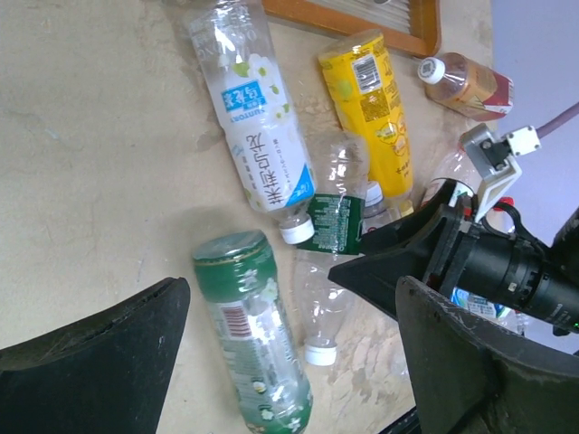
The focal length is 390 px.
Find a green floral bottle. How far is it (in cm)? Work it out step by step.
Location: (233, 261)
Edge pixels: (221, 345), (288, 327)
Apparent size = √((288 − 221)² + (345 − 327)²) = 69 px
Physical size ≈ 5.5 cm
Distance from the camera = focal length × physical size ÷ apparent size = 390 × 5.5 ÷ 69 = 31.1 cm
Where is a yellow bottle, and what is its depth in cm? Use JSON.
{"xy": [354, 59], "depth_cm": 36.8}
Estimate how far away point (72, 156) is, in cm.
27.4
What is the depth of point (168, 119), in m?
0.32
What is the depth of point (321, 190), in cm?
36.7
